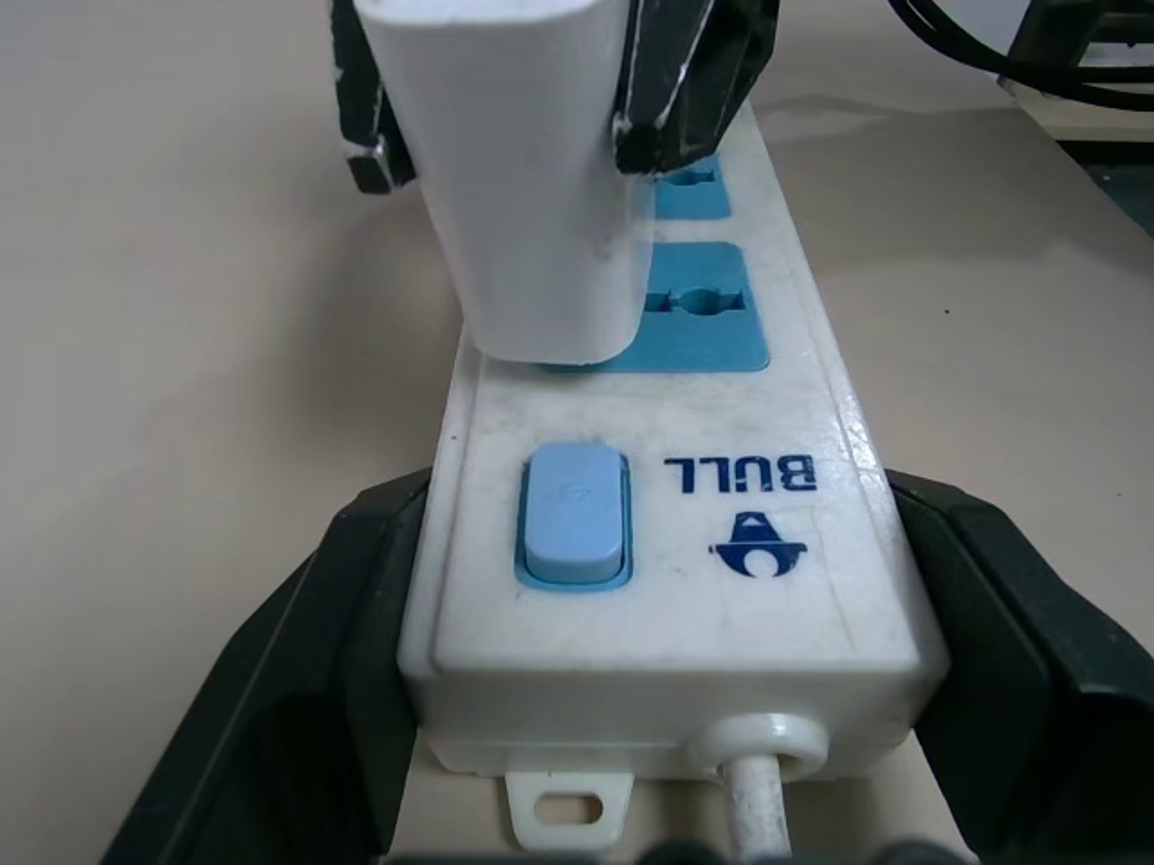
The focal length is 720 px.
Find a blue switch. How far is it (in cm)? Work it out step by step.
Position in the image: (574, 496)
Edges: (522, 517), (628, 517)
Apparent span = 628 − 522 = 106 px
Real span ≈ 1.2 cm
Depth = focal length × real span / apparent span = 720 × 1.2 / 106 = 8.2 cm
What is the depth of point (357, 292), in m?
0.172
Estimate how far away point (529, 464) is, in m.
0.090
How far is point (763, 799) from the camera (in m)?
0.075
